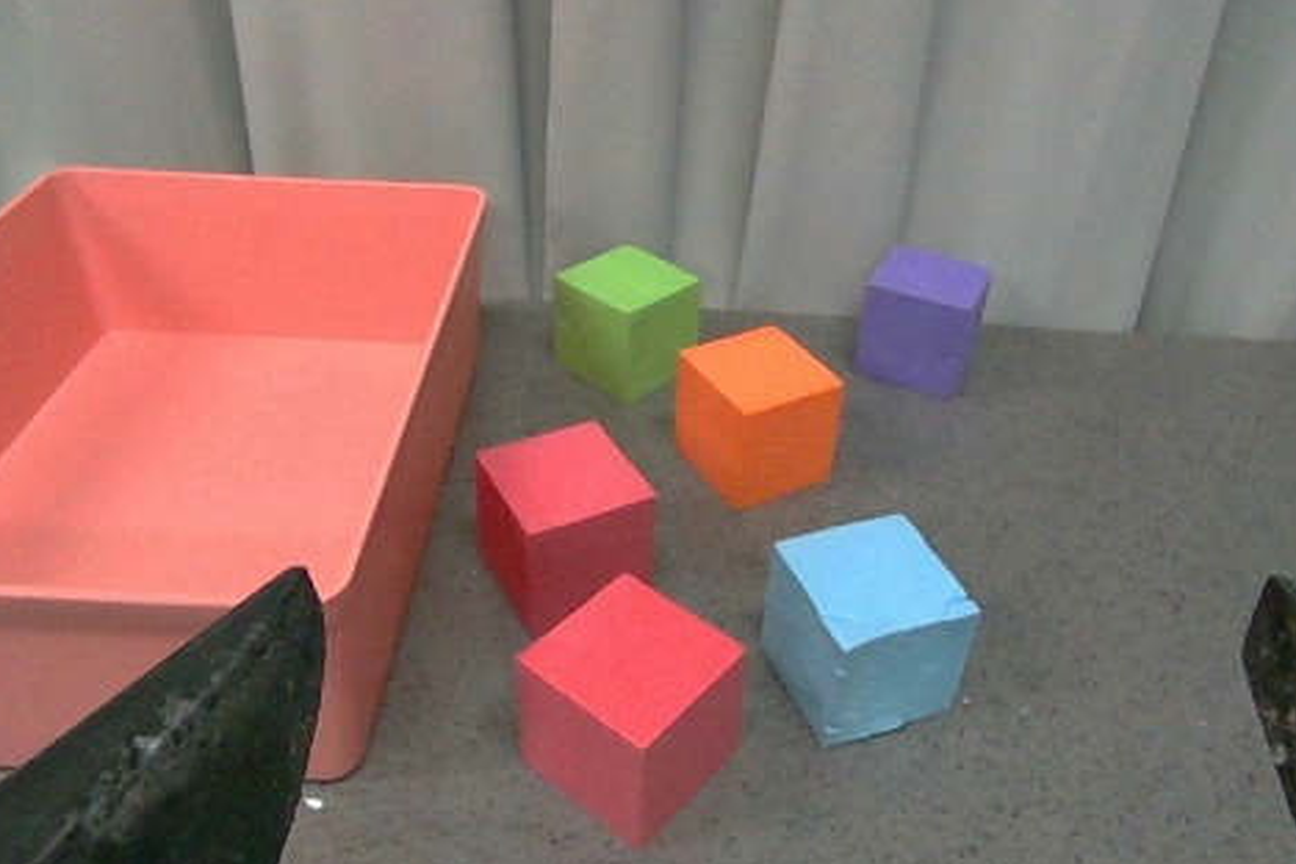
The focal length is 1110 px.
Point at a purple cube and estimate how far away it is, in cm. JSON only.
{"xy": [926, 297], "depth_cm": 62.8}
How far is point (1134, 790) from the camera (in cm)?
42.6
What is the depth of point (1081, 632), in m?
0.497
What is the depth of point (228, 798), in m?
0.081
